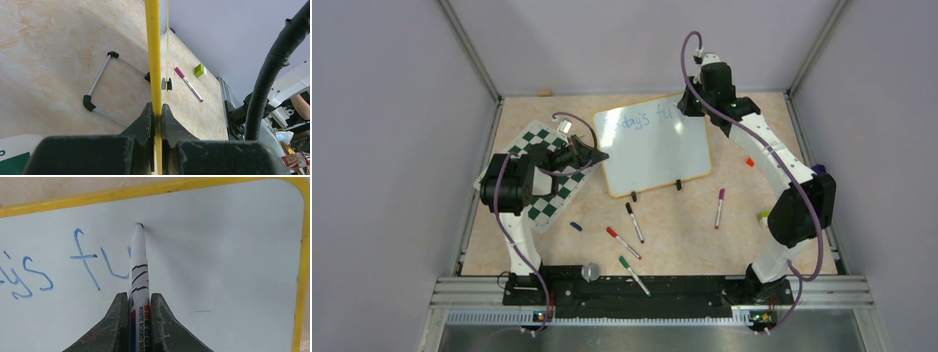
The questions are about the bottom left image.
Query: Does the camera see the spot at pixel (59, 214) from a shorter distance than the white marker located at (139, 263)? Reply YES or NO.
Result: NO
Query: What is the distance between the camera and the spot at pixel (86, 344), in mm? Leave out the unit.
Result: 83
Query: closest to cam between the spot at pixel (234, 271) and the spot at pixel (170, 340)?
Result: spot at pixel (170, 340)
Query: Work out how much farther the spot at pixel (93, 311) lies from the camera than the spot at pixel (226, 251) does. Use mm. Leave out the unit.
Result: 57
Query: For this image, determine the depth of the spot at pixel (243, 279). Use mm. Leave out the unit.
Result: 200
Query: How far off is the white marker located at (139, 263) from the spot at pixel (86, 344), in mm? Leave out the unit.
Result: 71
